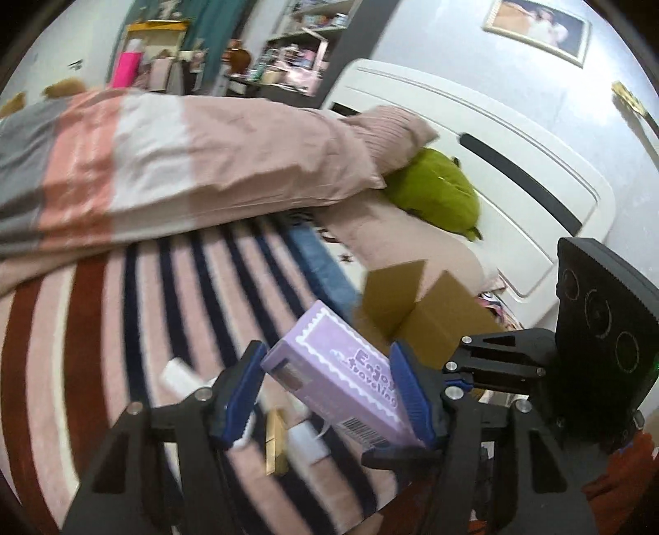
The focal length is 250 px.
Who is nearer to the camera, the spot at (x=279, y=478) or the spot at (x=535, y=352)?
The spot at (x=535, y=352).
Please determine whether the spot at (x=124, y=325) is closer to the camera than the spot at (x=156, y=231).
Yes.
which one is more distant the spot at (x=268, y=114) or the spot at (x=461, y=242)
The spot at (x=461, y=242).
